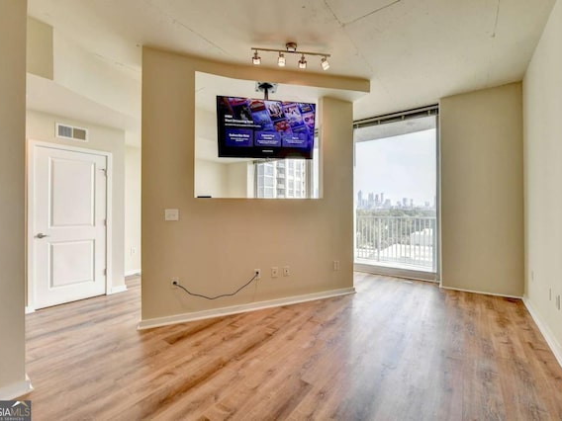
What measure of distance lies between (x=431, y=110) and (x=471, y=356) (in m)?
3.56

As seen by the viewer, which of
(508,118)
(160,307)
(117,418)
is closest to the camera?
(117,418)

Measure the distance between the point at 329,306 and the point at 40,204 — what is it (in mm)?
3807

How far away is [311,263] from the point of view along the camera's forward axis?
3.61m

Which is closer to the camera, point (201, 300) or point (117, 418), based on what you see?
point (117, 418)

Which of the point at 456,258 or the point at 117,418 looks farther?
the point at 456,258

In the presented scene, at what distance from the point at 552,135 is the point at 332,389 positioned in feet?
9.07

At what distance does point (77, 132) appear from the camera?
3706mm

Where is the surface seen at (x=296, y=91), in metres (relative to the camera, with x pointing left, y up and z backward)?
(-0.20, 1.56, -3.53)

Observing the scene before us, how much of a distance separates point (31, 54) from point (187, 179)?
1694 mm

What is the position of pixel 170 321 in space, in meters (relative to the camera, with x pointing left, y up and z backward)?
(1.15, -1.16, -2.84)

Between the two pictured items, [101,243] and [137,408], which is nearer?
[137,408]

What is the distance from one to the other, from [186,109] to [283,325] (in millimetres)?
2503

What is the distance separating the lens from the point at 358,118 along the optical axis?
191 inches

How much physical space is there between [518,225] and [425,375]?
2756 mm

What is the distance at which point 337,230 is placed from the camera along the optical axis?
3.78 m

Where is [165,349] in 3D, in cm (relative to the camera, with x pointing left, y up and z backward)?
(98, -119, -232)

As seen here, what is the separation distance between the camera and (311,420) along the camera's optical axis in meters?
1.50

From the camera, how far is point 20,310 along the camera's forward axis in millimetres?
1795

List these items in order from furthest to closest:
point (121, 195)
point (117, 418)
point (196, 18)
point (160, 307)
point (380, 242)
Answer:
point (380, 242) > point (121, 195) > point (160, 307) > point (196, 18) > point (117, 418)

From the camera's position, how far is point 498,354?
2154 mm

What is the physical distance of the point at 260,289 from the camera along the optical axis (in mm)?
3302

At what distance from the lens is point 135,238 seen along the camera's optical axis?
5.11 meters
